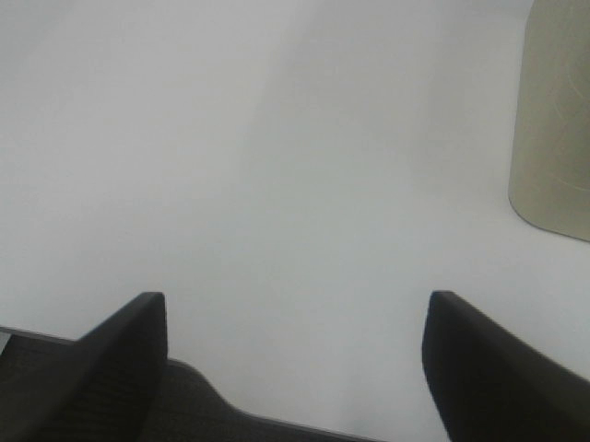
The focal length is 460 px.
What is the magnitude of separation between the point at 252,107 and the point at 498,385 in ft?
1.309

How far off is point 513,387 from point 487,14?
551mm

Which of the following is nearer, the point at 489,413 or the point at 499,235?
the point at 489,413

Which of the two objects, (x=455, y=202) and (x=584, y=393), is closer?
(x=584, y=393)

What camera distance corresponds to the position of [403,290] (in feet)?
1.150

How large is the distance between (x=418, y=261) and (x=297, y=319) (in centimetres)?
10.6

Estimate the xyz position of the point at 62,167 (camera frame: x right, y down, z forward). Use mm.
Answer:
(-206, -34, 412)

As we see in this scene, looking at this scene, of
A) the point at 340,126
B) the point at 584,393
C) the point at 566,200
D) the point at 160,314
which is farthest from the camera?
the point at 340,126

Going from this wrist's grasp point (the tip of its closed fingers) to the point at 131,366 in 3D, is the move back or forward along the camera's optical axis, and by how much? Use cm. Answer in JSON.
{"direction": "back", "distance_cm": 2.4}

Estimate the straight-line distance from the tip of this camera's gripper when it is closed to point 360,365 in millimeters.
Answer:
220

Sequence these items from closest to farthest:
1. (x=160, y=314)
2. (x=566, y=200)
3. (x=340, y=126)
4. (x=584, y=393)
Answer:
(x=584, y=393) → (x=160, y=314) → (x=566, y=200) → (x=340, y=126)

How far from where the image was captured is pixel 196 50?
49.9cm

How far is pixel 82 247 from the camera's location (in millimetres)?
368

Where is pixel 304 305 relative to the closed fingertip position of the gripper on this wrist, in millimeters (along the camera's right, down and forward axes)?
(7, 43, 223)

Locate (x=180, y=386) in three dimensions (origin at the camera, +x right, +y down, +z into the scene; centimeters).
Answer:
(-7.6, 11.9, 30.6)

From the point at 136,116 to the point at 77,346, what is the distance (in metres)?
0.390

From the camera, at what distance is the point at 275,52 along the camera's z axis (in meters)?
0.497

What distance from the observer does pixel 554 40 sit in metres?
0.361

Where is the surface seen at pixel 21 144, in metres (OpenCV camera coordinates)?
(-0.251, -0.056, 0.427)

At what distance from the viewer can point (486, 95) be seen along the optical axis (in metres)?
0.463

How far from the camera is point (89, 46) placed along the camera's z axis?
502mm

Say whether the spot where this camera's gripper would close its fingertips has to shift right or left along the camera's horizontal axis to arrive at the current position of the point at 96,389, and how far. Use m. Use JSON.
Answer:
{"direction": "left", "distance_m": 0.035}

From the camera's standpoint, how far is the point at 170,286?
0.350 metres

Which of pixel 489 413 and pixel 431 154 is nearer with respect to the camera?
pixel 489 413

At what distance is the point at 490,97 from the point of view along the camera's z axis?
463mm

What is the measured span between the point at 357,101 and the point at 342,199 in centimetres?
11.9

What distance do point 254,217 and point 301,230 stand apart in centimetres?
4.1
